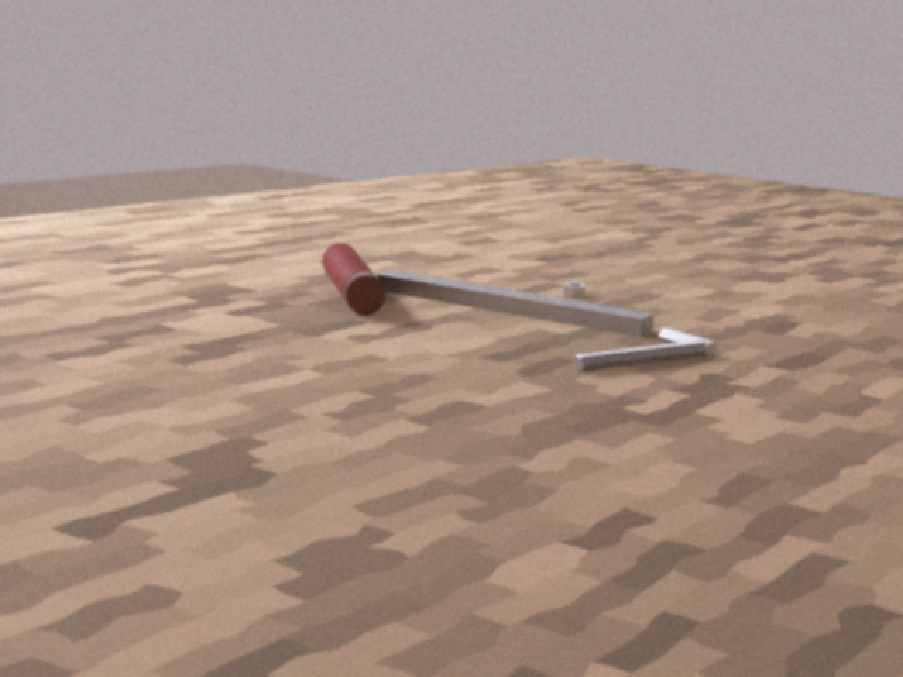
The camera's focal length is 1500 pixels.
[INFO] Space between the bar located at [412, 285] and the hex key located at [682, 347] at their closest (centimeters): 1.2
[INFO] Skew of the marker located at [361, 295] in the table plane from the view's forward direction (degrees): 13
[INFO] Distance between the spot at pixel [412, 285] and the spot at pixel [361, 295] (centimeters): 5.2
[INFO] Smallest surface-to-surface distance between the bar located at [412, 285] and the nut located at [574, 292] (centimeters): 4.1
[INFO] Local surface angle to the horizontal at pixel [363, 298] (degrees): 90
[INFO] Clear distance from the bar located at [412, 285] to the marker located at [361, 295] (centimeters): 0.5
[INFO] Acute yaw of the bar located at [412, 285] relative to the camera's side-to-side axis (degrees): 30
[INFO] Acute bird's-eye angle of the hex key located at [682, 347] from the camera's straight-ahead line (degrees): 54
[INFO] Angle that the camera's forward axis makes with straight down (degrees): 77
